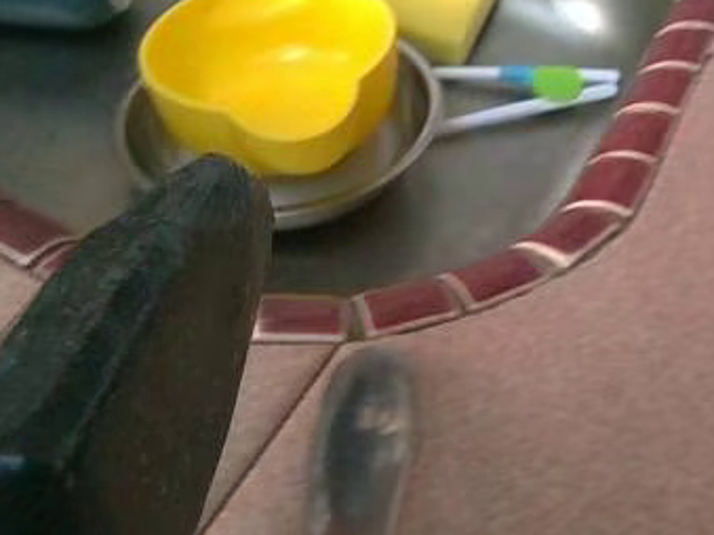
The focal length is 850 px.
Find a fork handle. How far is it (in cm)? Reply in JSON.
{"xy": [344, 493], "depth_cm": 13.8}
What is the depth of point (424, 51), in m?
0.434
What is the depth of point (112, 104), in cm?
40.9
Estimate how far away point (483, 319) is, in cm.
16.5
